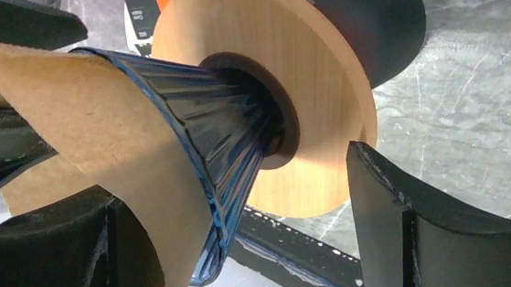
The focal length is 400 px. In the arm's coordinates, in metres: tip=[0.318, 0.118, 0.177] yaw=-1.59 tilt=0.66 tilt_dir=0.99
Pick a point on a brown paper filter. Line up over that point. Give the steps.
Brown paper filter: at (80, 102)
Going straight down, the gripper lands at: (270, 148)
Offset right in the picture ≈ -0.020 m
Offset up in the picture ≈ 0.041 m
Picture right, in the arm's axes = (cos(yaw), sin(yaw)) = (cos(-1.59), sin(-1.59)) = (-0.019, -1.000)
Picture up, in the arm's axes = (-sin(yaw), cos(yaw)) = (1.000, -0.019)
Move = offset right * picture right + offset up * picture up = -0.020 * (-0.019, -1.000) + 0.041 * (1.000, -0.019) = (0.041, 0.019) m
Goal = tip + move = (0.318, 0.118) + (0.041, 0.019) = (0.359, 0.137) m
Length of the move = sqrt(0.041^2 + 0.019^2) = 0.045 m
Lined up to begin with (within 0.02 m)? 0.045 >= 0.02, so no
